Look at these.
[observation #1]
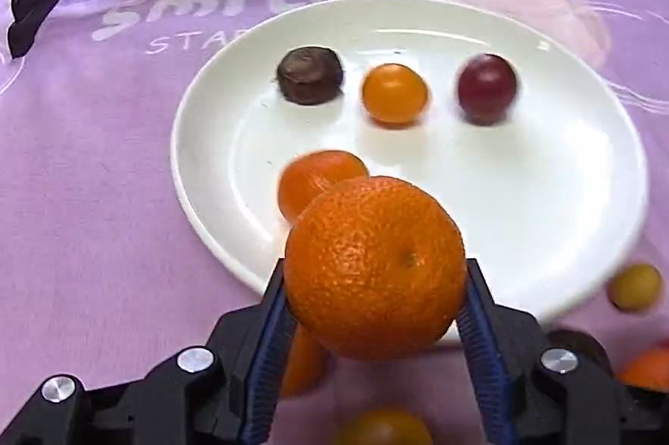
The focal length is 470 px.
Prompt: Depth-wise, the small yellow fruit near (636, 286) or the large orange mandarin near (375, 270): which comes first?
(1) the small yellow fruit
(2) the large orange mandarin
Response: (2) the large orange mandarin

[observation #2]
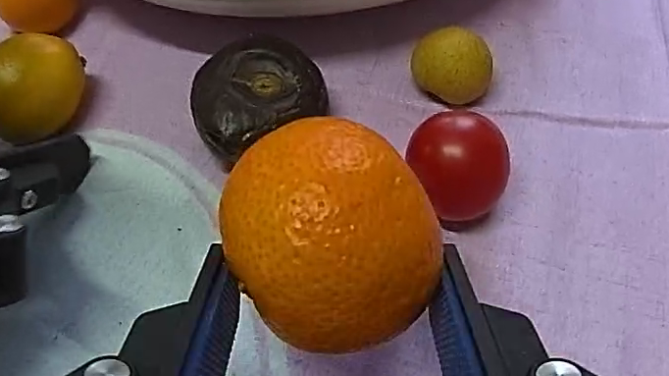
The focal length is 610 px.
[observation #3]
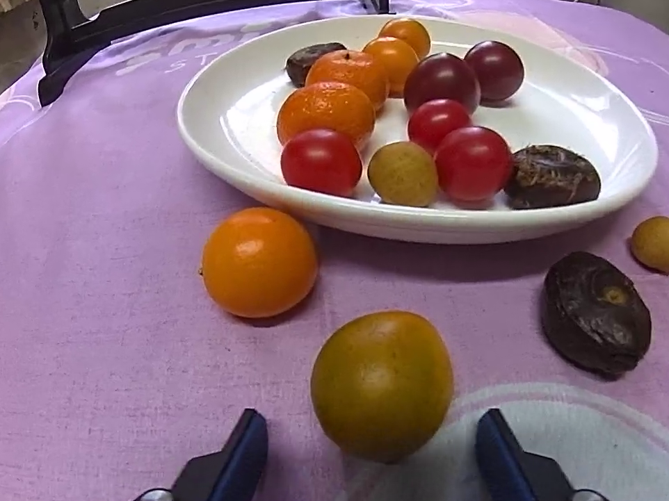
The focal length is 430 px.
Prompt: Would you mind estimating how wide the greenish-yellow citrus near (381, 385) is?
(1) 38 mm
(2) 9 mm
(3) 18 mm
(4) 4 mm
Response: (1) 38 mm

